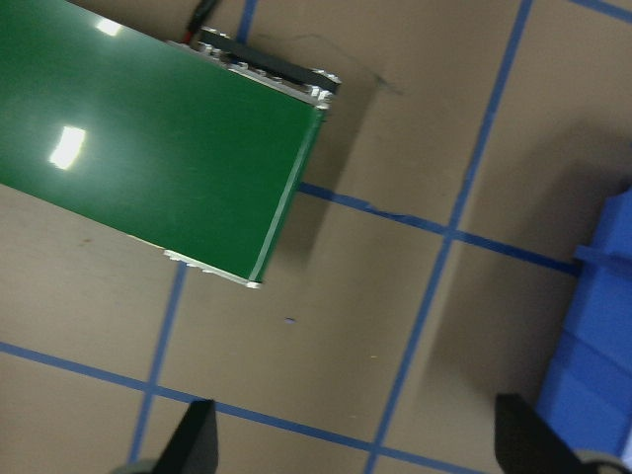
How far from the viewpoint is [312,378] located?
463 millimetres

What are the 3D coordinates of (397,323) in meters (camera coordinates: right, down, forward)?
(0.075, 0.089, 0.456)

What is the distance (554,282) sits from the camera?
451 millimetres

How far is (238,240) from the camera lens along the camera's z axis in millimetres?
367

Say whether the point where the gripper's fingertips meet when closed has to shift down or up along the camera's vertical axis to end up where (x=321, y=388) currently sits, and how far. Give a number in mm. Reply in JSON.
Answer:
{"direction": "down", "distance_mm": 97}

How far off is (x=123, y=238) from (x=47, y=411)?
0.20 meters

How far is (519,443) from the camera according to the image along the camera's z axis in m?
0.13

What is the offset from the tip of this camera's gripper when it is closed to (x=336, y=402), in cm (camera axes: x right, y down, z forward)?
(0.4, 11.2, 30.7)

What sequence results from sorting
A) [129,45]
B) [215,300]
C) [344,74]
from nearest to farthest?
[129,45], [344,74], [215,300]

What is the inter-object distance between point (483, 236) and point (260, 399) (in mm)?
276

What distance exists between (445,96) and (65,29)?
0.32 meters

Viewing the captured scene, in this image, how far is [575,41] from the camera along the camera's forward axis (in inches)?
16.43

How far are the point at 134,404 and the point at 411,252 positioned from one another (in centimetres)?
31.9

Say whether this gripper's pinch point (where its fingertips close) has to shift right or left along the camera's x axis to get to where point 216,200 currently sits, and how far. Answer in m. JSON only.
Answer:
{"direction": "left", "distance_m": 0.095}

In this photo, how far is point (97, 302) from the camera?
0.45 meters

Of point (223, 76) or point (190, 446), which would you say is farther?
point (223, 76)

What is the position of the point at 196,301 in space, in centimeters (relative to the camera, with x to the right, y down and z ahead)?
(-12.4, 6.7, 44.8)

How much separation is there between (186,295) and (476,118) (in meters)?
0.33

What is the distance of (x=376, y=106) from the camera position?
423mm

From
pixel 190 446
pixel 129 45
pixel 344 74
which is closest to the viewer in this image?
pixel 190 446

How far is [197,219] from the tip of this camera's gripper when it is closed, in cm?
24.4

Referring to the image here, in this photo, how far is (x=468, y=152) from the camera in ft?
1.42

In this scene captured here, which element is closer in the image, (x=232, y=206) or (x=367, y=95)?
(x=232, y=206)

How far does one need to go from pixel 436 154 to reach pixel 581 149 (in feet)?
0.45

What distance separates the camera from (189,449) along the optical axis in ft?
0.38

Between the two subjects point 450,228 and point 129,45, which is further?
point 450,228

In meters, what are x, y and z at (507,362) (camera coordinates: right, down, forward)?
(0.188, 0.131, 0.463)
